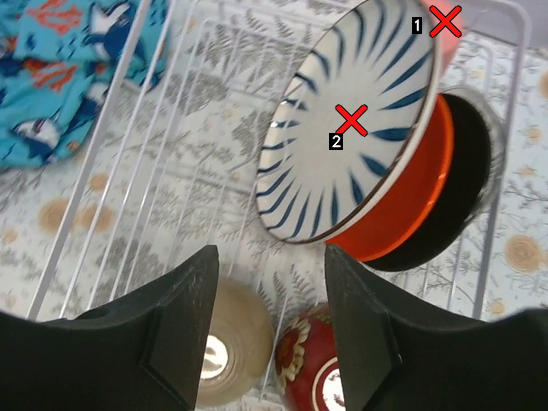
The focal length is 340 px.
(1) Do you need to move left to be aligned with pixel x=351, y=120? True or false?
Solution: False.
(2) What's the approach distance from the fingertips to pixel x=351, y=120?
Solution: 132 millimeters ahead.
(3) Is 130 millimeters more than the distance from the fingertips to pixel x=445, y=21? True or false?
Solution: False.
